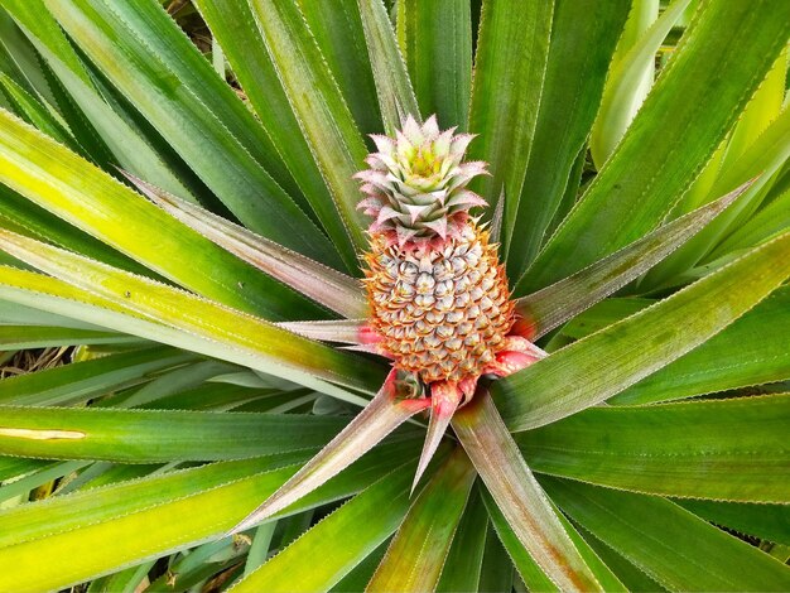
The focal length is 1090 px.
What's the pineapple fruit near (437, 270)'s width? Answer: That'd be about 9.1 cm.
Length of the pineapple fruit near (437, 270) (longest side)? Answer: Around 24.6 cm, longest side.
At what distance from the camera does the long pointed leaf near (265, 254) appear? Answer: Approximately 75.3 cm.
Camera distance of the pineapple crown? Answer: The depth is 68.7 cm.
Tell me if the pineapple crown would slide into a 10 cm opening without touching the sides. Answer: yes
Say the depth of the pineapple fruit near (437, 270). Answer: 73.5 cm from the camera.
